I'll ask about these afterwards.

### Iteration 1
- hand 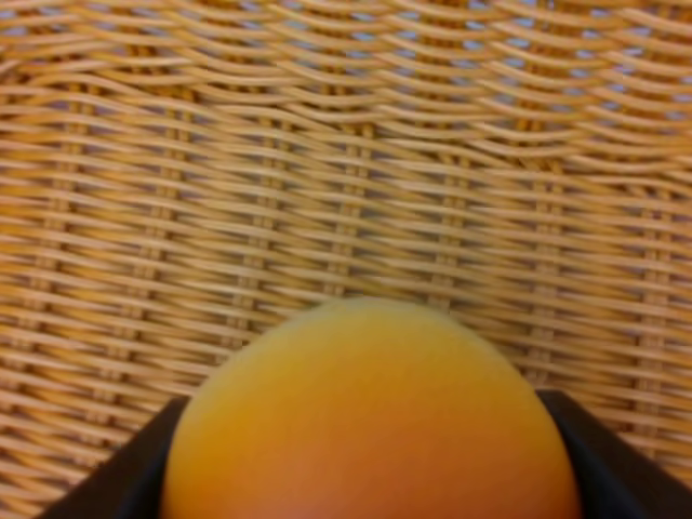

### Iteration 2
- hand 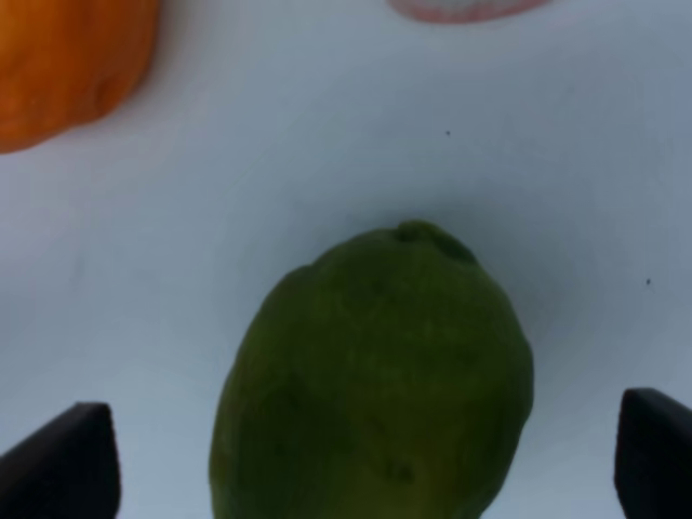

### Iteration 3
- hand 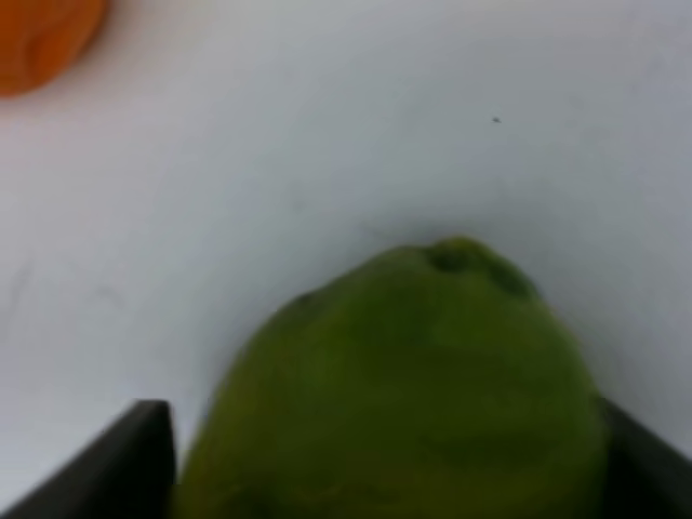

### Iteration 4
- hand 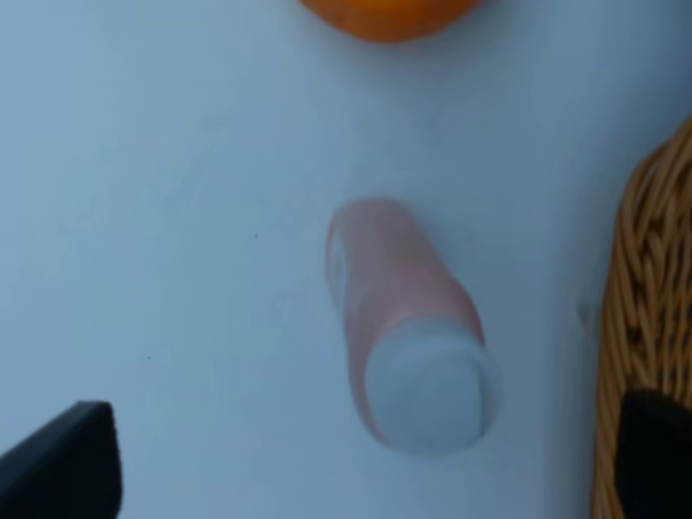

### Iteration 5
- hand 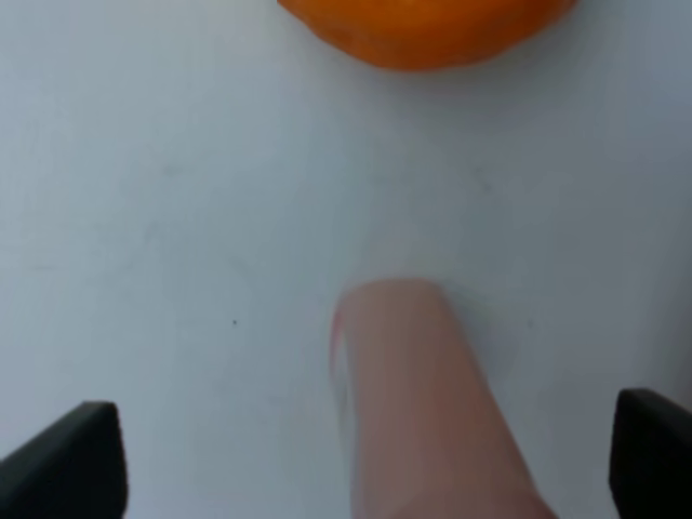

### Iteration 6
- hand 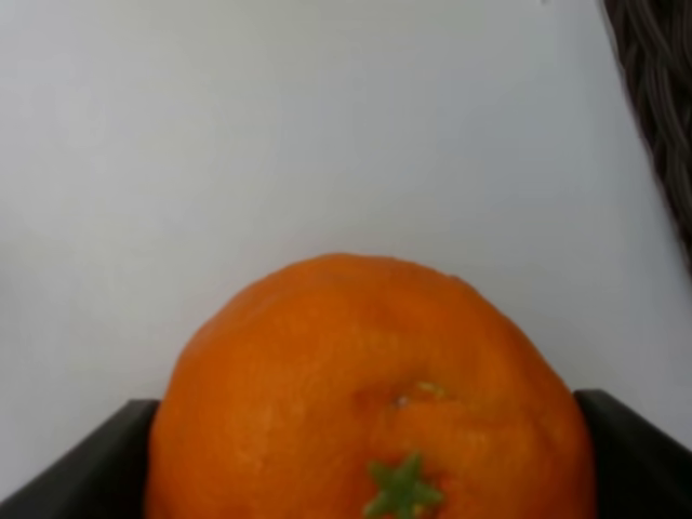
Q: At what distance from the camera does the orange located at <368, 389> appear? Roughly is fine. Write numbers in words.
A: Nine centimetres.
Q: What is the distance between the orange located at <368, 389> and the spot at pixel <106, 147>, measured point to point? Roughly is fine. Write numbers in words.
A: Eight centimetres.
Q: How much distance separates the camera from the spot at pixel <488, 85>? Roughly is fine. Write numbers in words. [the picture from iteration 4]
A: Twenty-two centimetres.
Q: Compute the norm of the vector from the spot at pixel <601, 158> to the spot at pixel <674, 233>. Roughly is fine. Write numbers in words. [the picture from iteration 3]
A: Two centimetres.
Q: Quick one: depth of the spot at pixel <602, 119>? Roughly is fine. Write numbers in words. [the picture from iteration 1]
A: Sixteen centimetres.
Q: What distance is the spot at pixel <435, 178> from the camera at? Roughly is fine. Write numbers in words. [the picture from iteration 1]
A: Sixteen centimetres.
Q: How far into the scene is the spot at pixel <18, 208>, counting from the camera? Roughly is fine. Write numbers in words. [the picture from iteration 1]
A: Seventeen centimetres.
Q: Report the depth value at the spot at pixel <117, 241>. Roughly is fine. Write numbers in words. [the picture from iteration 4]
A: Twenty-three centimetres.
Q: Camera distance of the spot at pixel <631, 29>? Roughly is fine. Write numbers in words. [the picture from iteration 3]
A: Thirteen centimetres.
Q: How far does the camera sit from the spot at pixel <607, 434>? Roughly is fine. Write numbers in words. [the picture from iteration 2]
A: Seventeen centimetres.
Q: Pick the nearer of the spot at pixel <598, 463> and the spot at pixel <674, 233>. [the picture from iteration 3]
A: The spot at pixel <598, 463>.
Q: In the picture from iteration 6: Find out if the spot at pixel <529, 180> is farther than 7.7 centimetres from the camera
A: Yes.
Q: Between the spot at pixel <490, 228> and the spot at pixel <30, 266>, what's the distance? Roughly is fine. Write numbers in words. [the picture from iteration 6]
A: Ten centimetres.
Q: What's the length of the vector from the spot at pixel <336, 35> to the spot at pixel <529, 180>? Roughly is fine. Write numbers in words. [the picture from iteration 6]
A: Six centimetres.
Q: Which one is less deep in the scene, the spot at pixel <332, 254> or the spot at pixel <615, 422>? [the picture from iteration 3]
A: The spot at pixel <615, 422>.
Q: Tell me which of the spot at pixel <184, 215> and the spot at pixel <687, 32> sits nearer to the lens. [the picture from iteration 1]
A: The spot at pixel <687, 32>.
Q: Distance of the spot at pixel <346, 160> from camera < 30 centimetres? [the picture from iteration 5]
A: Yes.
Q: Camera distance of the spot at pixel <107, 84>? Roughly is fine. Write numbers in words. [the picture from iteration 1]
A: Seventeen centimetres.
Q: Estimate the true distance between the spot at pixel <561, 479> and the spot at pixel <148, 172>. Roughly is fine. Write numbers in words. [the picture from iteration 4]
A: Twenty-one centimetres.
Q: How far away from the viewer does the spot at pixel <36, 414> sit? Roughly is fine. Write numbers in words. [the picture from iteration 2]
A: Twenty centimetres.
